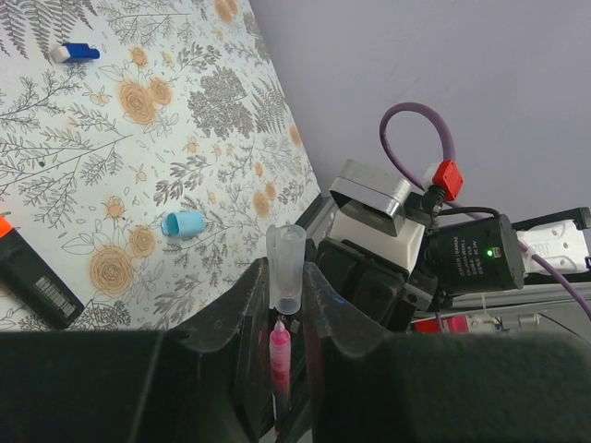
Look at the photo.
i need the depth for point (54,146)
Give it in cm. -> About 27.8 centimeters.
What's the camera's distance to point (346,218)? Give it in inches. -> I'd say 9.6 inches.
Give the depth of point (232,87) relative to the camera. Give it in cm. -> Estimated at 52.4 centimeters.
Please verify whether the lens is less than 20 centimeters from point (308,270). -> yes
